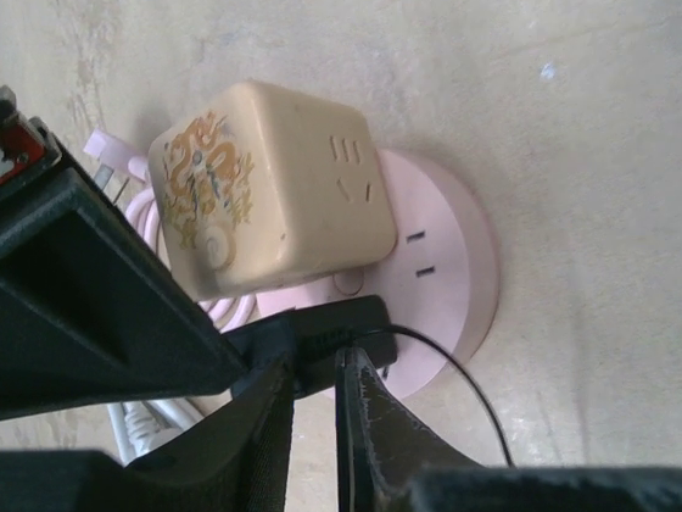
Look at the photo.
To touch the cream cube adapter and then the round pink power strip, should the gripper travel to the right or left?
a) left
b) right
b)
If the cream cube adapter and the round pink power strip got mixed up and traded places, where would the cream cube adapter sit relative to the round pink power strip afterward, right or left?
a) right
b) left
a)
